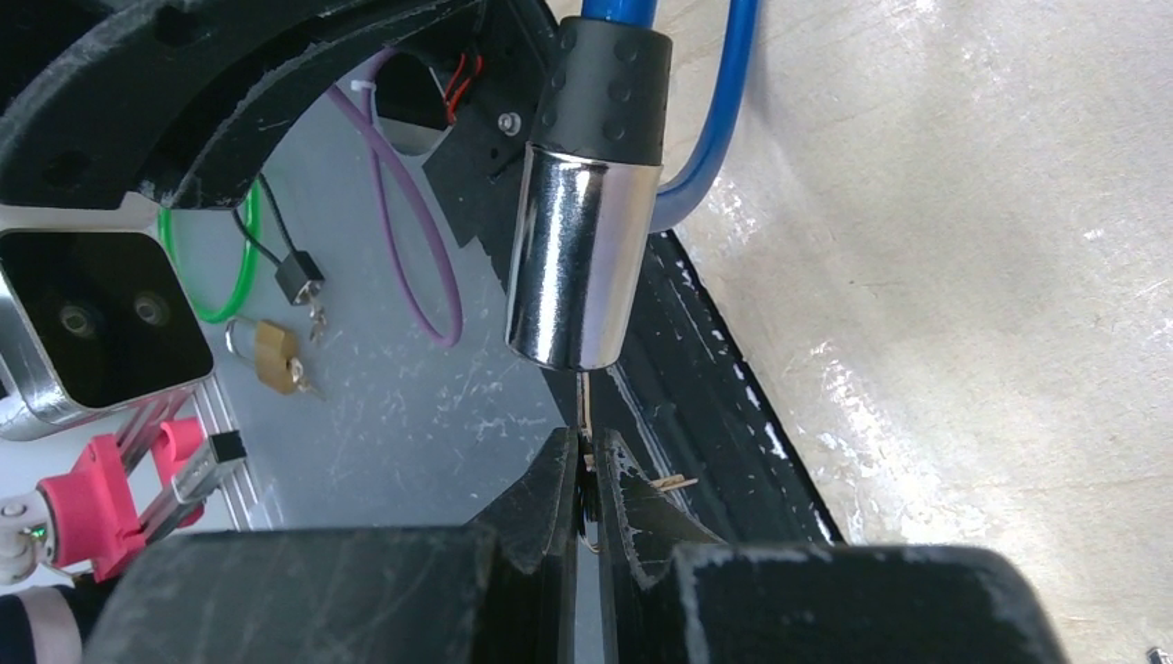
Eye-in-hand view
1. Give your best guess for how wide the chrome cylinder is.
0.9 inches.
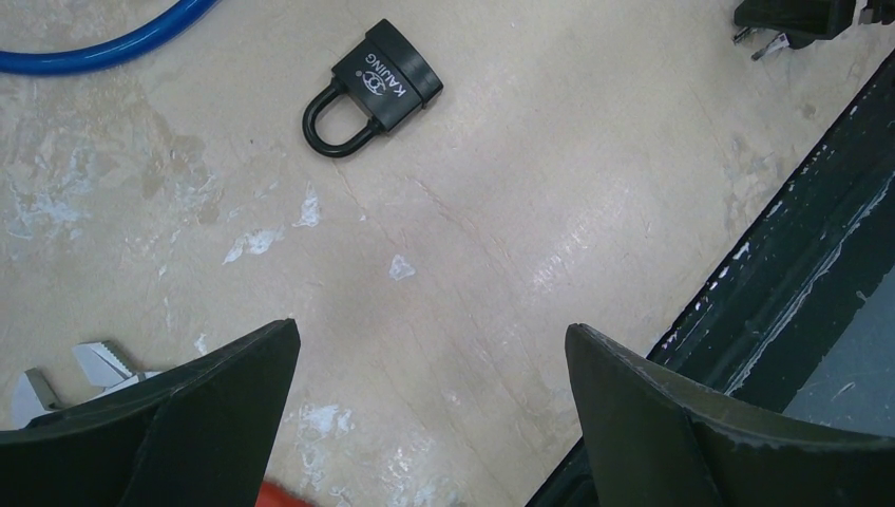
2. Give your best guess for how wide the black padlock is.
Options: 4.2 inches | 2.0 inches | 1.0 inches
2.0 inches
